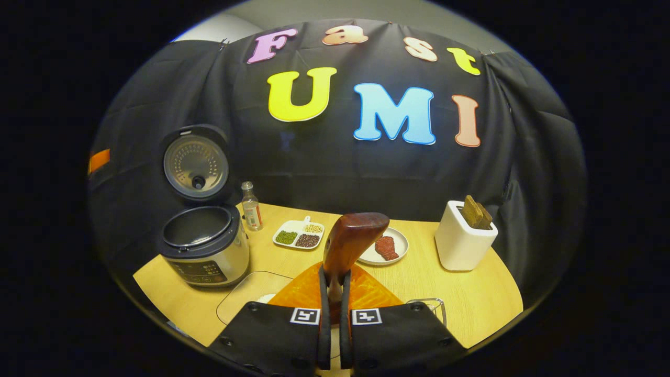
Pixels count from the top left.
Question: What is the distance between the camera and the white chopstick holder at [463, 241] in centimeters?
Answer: 30.8 cm.

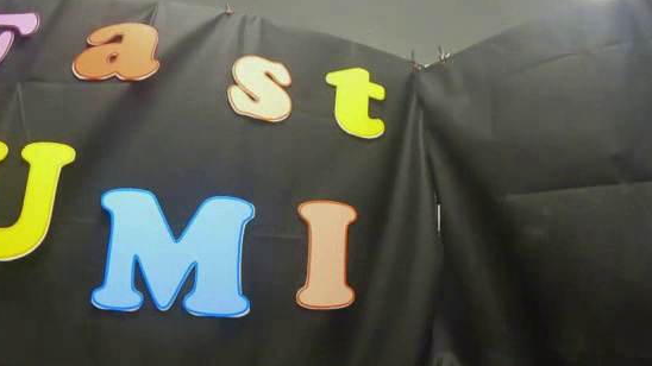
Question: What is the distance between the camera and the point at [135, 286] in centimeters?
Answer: 71.7 cm.

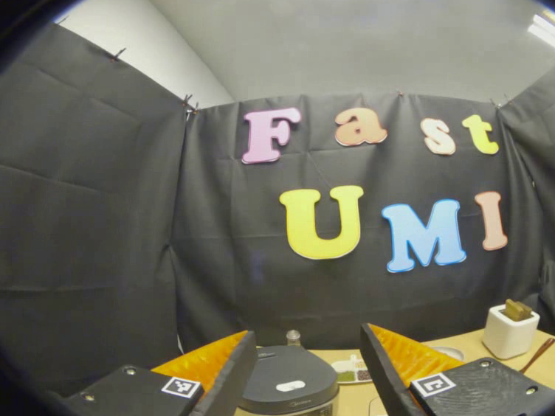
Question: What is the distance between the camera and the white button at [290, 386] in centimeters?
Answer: 33.5 cm.

